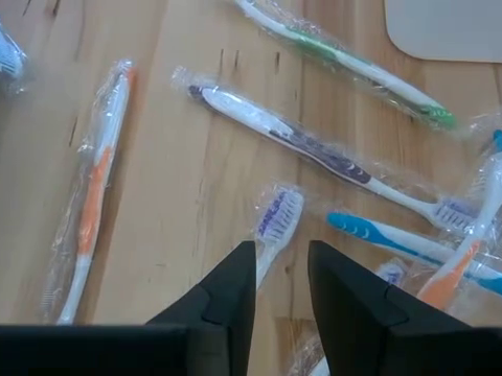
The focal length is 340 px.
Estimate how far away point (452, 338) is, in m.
0.042
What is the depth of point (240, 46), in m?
0.223
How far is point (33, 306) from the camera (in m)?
0.169
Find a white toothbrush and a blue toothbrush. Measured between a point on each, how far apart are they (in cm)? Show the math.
White toothbrush: pixel (448, 213), depth ≈ 17.9 cm
Blue toothbrush: pixel (413, 247), depth ≈ 16.7 cm
Difference in the image plane ≈ 2.9 cm
Depth difference = 17.9 - 16.7 = 1.2 cm
Distance = √(difference in the image plane² + depth difference²) = √(2.9² + 1.2²) = 3.1 cm
